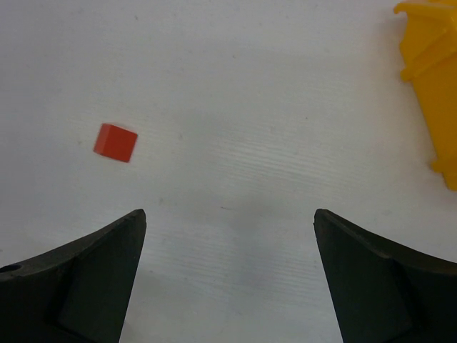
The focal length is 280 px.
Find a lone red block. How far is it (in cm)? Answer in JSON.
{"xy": [115, 142], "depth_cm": 25.4}
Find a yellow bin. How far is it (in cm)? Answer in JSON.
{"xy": [432, 86], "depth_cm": 22.5}
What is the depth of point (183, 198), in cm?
26.2
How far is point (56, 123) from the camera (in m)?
0.273
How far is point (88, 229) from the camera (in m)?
0.267
